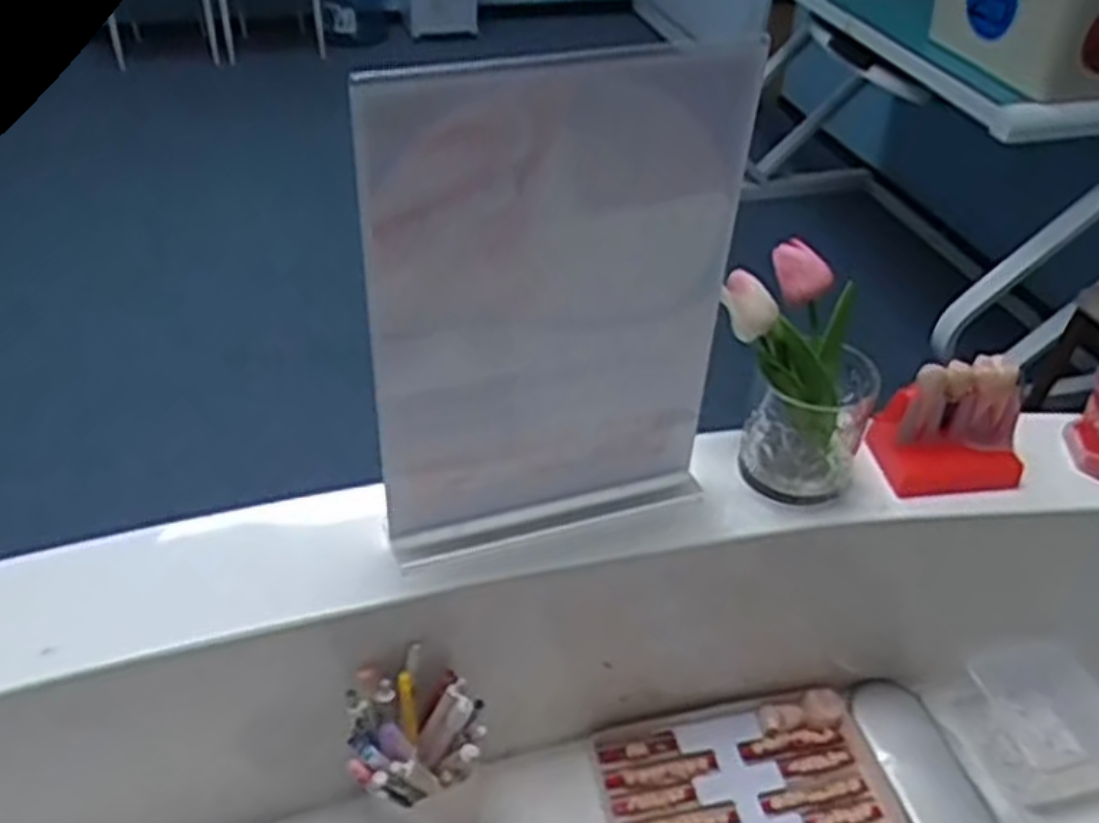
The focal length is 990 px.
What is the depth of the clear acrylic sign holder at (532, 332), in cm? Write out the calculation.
Edges: (555, 52), (555, 526)
True size: about 26.6 cm
Apparent size = 526 - 52 = 474 px
Depth = focal length * true size / apparent size = 990 * 26.6 / 474 = 55.6 cm
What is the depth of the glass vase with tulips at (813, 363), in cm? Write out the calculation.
Edges: (789, 238), (818, 501)
True size: about 17.8 cm
Apparent size = sqrt((818 - 789)^2 + (501 - 238)^2) = 265 px
Depth = focal length * true size / apparent size = 990 * 17.8 / 265 = 66.5 cm
